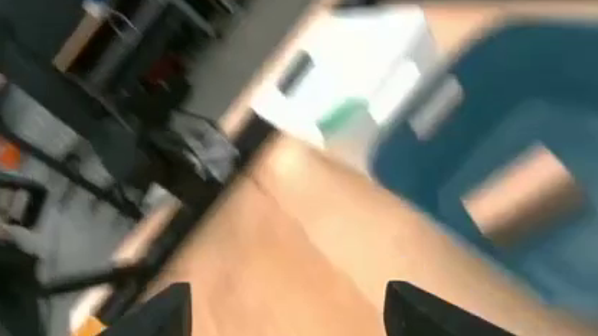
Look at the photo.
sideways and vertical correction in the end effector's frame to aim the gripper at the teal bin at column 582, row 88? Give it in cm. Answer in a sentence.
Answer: Aligning the claw with the teal bin at column 582, row 88 in the tool frame takes 21.5 cm to the right and 2.9 cm up.
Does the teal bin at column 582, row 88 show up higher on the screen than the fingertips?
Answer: Yes.
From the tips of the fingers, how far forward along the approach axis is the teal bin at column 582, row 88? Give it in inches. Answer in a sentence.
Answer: For the fingertips to be even with the teal bin at column 582, row 88, the arm must advance 8.6 in.
